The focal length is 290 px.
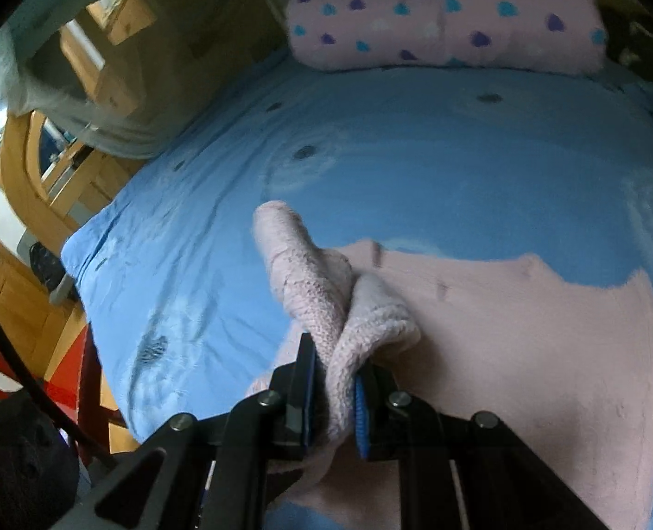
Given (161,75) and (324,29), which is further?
(161,75)

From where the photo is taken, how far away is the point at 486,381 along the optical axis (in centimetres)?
16.7

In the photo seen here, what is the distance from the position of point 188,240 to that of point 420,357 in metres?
0.430

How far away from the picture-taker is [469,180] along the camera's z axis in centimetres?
29.9

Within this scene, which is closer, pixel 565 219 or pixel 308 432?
pixel 308 432

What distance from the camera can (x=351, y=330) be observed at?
11.4 cm

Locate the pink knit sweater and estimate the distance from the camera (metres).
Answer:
(502, 333), 0.187 metres

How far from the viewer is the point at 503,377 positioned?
16.6 cm

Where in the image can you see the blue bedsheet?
(434, 148)

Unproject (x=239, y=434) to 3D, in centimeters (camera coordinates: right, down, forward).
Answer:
(-2.4, 4.6, 6.4)

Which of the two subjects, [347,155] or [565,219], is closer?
[565,219]

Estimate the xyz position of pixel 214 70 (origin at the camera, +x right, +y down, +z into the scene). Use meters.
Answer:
(-0.473, -0.824, 0.925)

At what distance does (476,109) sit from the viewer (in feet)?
1.262

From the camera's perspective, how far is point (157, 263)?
47.1 centimetres

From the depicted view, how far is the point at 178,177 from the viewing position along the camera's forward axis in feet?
2.283

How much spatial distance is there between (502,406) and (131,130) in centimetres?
117.8

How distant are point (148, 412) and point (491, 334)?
1.242 ft

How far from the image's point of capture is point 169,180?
2.359 feet

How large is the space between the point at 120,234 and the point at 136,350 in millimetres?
504
